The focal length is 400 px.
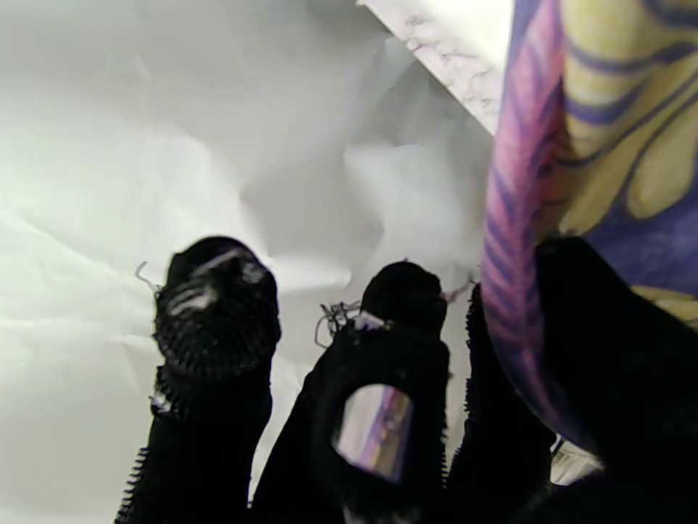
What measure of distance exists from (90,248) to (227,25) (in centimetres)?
33.0

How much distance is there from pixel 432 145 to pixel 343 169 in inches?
7.71

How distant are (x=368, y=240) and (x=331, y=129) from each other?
244 mm

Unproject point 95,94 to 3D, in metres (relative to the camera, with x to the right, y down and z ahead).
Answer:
(-0.273, -0.182, 0.447)

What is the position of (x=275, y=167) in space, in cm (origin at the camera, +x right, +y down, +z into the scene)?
(-10.7, -14.1, 60.1)

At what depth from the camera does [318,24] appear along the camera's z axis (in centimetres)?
54.1

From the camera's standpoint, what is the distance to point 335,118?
2.093 feet

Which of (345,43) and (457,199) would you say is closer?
(345,43)

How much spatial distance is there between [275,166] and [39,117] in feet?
0.889

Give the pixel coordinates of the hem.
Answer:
(521, 240)

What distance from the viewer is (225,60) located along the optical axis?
0.501 meters

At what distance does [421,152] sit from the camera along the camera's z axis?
2.534 feet

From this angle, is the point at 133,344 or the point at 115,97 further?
the point at 133,344

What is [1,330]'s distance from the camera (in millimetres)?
529

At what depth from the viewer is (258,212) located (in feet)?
2.019

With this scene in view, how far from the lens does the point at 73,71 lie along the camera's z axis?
0.433 meters

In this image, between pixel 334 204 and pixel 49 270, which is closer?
pixel 49 270

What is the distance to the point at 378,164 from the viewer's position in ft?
2.444
